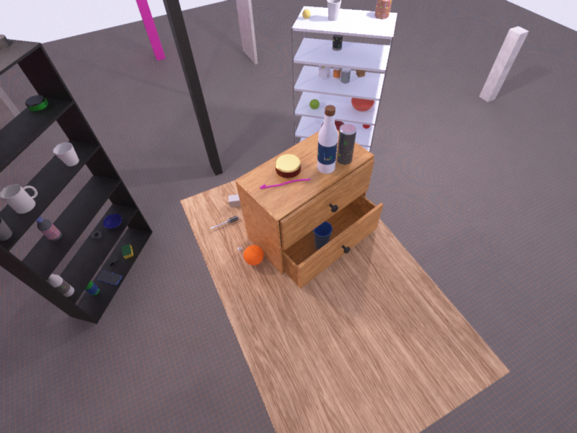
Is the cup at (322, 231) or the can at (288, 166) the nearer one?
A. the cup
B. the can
B

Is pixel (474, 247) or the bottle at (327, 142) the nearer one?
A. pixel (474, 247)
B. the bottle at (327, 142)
B

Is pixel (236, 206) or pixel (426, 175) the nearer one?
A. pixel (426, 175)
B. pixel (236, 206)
B

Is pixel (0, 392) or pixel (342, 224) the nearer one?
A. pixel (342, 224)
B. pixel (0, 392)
A

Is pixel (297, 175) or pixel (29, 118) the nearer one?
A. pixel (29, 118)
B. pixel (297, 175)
B

